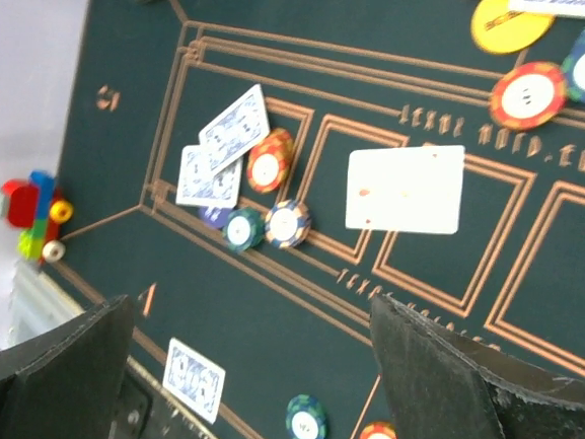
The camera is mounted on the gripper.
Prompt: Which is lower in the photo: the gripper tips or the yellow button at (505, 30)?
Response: In the photo, the gripper tips appear lower than the yellow button at (505, 30).

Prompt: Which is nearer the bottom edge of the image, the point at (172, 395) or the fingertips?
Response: The point at (172, 395) is closer to the bottom edge than the fingertips.

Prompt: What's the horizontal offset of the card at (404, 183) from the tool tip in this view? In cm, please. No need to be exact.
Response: From here, 12 cm right.

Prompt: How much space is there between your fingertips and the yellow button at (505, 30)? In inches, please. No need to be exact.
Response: Estimated at 11 in.

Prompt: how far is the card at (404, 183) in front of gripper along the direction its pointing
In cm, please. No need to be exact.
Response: It's 19 cm.

